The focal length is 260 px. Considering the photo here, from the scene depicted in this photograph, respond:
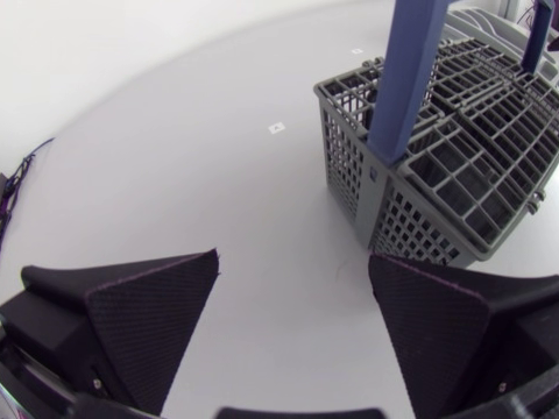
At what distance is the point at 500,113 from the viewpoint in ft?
0.412

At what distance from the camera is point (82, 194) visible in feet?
1.095

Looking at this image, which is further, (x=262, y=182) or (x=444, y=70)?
(x=262, y=182)

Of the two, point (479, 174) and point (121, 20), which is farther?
point (121, 20)

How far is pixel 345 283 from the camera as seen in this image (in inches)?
8.35

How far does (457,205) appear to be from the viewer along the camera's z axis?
0.106 metres

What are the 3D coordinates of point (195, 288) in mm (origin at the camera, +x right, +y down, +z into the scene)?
(-30, 28, 89)

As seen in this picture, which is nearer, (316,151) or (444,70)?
(444,70)

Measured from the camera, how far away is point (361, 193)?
162 millimetres

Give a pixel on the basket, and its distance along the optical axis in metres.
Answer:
(451, 140), 0.122 metres

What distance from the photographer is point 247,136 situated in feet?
1.048

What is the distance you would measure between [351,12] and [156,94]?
1.624ft

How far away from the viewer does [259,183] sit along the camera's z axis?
28.0 centimetres

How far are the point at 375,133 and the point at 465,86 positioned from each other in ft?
0.348

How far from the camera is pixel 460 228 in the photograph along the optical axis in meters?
0.099

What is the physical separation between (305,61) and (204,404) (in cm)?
48.3

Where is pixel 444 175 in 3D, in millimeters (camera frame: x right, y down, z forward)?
(79, -16, 109)

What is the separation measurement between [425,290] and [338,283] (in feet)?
0.526
